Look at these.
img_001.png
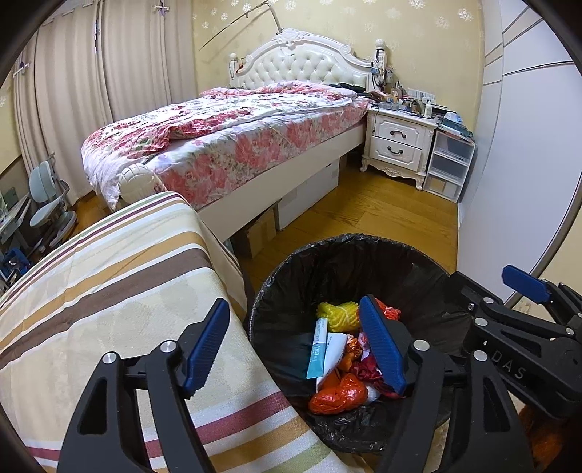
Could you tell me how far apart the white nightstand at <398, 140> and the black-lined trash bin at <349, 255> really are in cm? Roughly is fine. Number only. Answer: 146
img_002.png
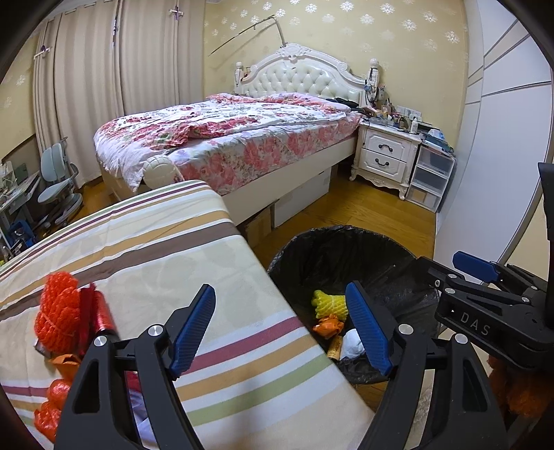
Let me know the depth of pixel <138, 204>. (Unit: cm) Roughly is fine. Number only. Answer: 30
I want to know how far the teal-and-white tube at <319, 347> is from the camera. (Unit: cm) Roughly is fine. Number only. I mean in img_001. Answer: 26
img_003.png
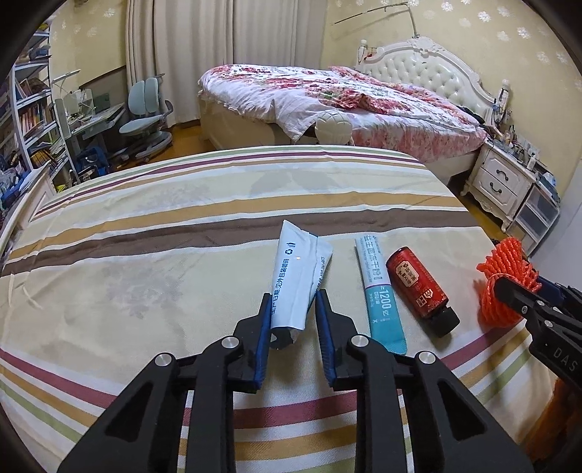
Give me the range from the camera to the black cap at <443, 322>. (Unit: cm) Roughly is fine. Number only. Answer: 12
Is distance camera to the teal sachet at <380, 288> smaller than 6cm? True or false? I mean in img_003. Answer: False.
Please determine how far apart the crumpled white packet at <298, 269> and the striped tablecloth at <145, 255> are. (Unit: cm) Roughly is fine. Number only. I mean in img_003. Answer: 13
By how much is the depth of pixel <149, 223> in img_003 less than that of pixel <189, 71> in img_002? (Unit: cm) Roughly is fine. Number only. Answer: 195
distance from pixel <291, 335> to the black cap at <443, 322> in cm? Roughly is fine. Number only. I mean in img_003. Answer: 10
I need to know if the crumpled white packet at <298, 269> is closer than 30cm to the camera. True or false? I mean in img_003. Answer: True.
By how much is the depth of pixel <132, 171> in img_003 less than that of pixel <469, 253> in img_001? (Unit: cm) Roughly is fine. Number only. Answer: 54
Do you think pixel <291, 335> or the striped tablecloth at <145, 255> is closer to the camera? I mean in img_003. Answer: pixel <291, 335>
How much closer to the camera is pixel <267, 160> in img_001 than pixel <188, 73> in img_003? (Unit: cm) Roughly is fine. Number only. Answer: 89
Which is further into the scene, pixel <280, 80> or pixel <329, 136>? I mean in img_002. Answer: pixel <280, 80>
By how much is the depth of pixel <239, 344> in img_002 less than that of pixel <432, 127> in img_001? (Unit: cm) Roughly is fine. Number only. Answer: 101
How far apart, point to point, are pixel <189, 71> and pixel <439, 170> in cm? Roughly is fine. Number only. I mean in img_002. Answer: 320
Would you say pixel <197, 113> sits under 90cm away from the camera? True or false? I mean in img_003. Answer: False.
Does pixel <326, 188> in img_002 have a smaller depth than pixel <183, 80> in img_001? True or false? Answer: True.
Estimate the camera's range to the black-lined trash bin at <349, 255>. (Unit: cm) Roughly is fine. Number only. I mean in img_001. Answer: 31
